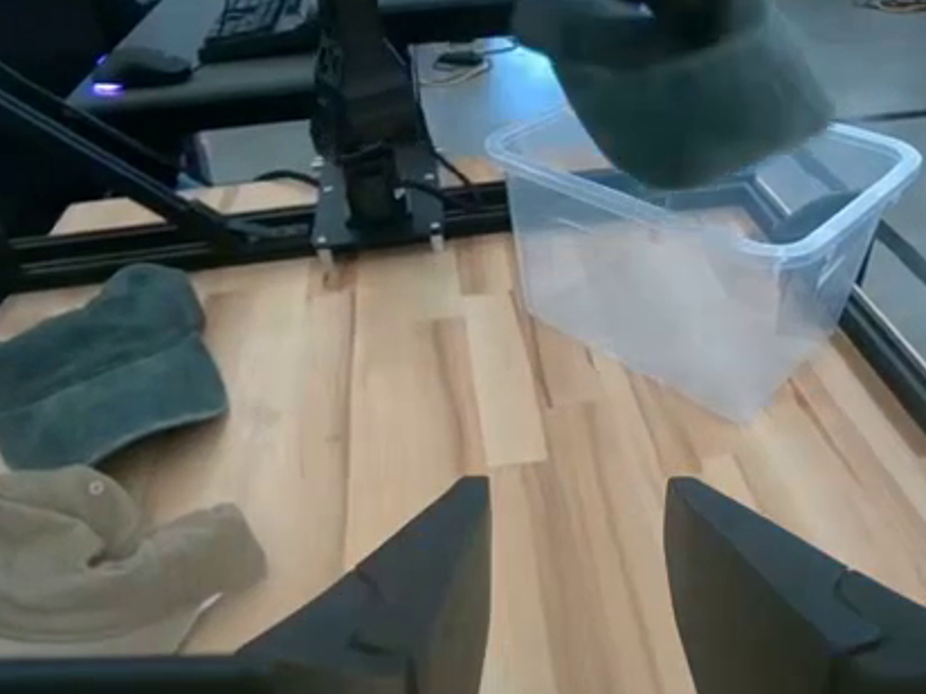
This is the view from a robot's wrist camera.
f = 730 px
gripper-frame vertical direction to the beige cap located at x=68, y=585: Down.
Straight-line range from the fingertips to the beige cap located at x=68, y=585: 36.0 centimetres.
